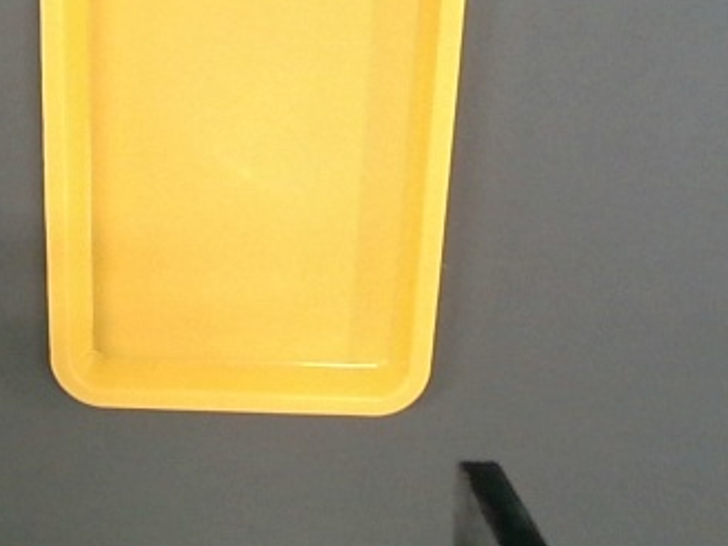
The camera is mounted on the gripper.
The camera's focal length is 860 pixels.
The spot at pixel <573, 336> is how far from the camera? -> Roughly 25.8 inches from the viewpoint.
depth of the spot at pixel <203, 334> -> I'd estimate 24.4 inches.
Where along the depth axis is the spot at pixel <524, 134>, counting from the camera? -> Depth: 23.6 inches.
